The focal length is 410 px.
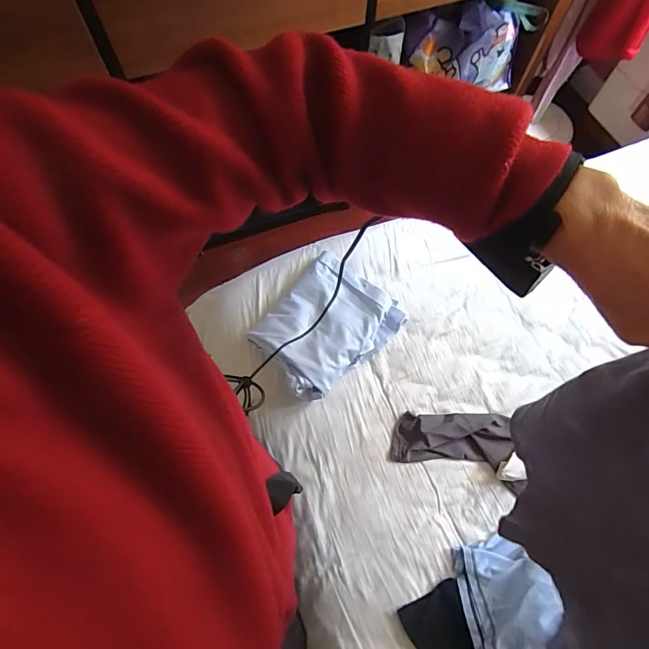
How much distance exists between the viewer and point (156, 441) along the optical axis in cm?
20.0

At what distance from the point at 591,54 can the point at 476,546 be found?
173.5 centimetres

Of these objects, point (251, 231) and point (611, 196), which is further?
point (251, 231)

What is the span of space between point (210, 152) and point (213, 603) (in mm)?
248

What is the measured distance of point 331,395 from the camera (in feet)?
2.716

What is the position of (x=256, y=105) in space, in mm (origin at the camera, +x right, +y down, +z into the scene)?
(-40, -130, 244)

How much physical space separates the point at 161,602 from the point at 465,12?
147.6 centimetres

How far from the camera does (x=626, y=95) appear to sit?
172.9 cm

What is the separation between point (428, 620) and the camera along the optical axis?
677 millimetres

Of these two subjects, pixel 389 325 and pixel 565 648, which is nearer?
pixel 565 648

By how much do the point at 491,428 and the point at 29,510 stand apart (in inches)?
30.89

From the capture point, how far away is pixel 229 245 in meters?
1.714

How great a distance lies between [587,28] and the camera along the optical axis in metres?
1.475

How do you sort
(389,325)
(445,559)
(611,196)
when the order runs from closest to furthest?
(611,196) < (445,559) < (389,325)

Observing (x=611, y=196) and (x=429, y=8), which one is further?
(x=429, y=8)

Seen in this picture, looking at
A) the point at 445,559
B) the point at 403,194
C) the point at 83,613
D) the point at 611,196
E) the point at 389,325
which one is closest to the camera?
the point at 83,613

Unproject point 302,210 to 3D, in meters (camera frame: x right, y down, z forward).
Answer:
(-0.090, -0.474, 1.709)

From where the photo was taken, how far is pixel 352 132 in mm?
256

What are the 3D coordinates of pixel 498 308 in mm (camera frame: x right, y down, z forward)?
(394, -37, 931)

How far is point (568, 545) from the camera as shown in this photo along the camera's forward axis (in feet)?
1.192

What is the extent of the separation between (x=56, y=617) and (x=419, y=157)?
0.289m

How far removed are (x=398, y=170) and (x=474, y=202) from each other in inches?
2.05

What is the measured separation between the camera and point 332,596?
702mm
